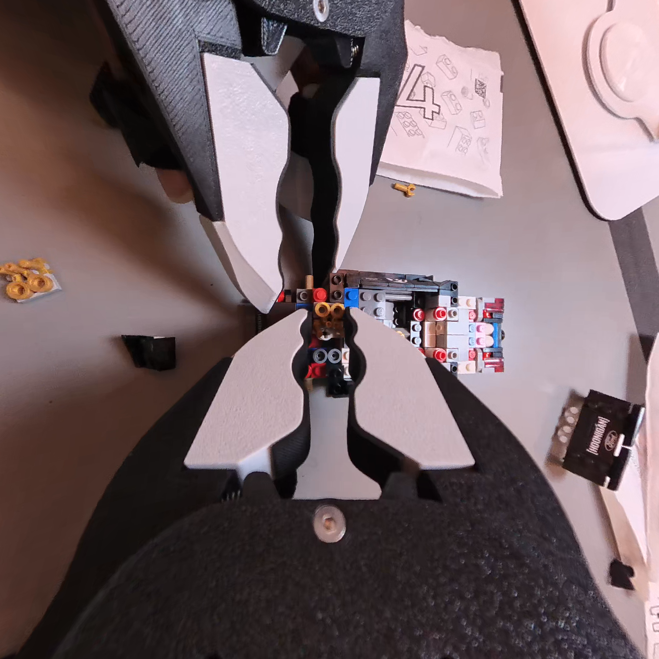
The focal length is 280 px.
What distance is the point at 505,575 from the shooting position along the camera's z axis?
0.143 ft

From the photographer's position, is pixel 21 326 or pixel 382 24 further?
pixel 21 326

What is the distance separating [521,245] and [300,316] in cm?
19.4

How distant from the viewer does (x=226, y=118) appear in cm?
7.7

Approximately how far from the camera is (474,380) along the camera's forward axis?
0.650 ft

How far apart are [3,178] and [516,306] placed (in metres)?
0.31

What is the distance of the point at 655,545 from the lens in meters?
0.22

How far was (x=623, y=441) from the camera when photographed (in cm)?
19.7

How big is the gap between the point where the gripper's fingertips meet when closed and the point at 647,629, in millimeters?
403

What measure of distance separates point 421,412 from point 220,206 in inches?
3.42

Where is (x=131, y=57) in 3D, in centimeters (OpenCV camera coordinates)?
(-4.4, -6.0, 6.1)

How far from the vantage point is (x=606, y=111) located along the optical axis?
0.758 feet

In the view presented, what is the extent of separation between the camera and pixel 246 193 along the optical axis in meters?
0.09

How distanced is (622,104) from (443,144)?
190mm

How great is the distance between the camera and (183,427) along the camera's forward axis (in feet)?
0.23

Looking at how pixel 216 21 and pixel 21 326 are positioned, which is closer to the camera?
pixel 216 21

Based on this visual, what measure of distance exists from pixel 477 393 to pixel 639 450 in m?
0.17

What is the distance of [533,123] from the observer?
0.704ft

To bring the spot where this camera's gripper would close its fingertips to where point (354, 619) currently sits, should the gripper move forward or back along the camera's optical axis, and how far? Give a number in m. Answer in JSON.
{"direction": "back", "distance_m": 0.105}

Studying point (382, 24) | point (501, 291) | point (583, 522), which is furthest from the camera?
point (583, 522)

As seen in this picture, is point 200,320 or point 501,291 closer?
point 200,320

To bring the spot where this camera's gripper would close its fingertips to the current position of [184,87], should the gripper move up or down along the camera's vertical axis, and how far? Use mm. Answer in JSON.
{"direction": "up", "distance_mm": 52}

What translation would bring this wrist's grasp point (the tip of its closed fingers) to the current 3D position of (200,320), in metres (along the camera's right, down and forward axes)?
(-0.069, 0.003, 0.005)

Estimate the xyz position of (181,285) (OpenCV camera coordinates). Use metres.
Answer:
(-0.078, -0.023, 0.147)

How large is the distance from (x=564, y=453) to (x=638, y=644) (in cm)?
19.6

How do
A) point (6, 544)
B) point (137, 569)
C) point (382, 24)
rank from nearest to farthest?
point (137, 569), point (382, 24), point (6, 544)

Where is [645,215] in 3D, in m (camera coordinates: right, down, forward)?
(0.285, -0.104, 0.250)
